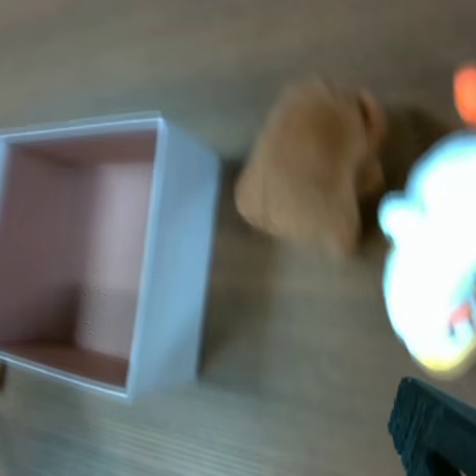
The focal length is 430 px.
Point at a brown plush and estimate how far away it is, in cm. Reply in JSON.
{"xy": [311, 173], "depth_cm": 25.6}
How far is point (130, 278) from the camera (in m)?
0.401
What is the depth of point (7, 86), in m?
0.534
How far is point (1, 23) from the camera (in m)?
0.560
